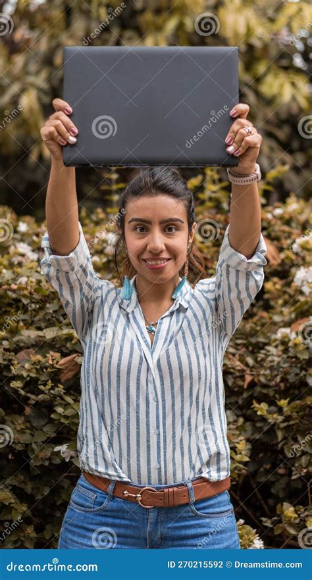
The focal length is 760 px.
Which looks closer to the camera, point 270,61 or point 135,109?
point 135,109

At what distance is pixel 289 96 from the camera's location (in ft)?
17.5

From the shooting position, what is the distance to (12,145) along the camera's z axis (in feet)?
18.6

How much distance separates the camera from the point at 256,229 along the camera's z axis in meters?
1.88

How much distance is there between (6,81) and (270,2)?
1988mm

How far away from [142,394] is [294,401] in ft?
3.51

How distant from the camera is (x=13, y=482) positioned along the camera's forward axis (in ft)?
8.02

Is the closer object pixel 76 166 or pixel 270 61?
pixel 76 166

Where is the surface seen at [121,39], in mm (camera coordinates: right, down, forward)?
(-240, -1746, 5289)

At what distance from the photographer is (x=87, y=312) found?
1.98 m

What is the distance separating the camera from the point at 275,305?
324 cm

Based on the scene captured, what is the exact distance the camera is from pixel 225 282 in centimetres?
192

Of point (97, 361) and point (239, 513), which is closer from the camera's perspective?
point (97, 361)

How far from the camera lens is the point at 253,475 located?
2.87 metres

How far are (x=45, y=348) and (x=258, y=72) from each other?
342cm

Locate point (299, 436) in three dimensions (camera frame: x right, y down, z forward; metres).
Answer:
(0.50, 0.51, 2.66)

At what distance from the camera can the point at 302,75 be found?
5.62 meters

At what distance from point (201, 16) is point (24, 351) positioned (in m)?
3.38

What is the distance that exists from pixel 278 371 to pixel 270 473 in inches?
15.0

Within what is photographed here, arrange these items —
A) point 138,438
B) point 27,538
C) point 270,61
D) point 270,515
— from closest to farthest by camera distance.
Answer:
point 138,438 → point 27,538 → point 270,515 → point 270,61

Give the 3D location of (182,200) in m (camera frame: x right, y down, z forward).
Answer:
(0.07, -0.23, 2.00)

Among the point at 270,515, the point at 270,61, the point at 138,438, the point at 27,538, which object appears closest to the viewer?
the point at 138,438

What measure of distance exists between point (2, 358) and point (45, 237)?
2.36 ft
